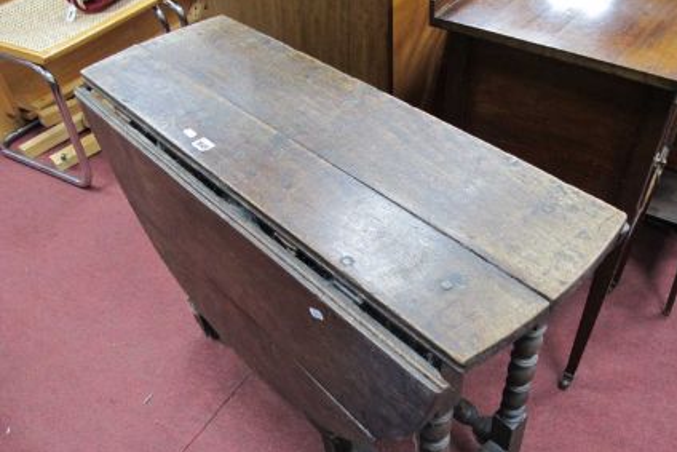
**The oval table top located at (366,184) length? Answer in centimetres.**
100.2 cm

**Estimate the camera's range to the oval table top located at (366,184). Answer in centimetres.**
180.7 cm

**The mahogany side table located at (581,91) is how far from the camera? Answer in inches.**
80.4 in

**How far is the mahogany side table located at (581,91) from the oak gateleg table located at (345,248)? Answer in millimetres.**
720 mm

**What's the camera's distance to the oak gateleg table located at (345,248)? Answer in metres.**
1.695 m

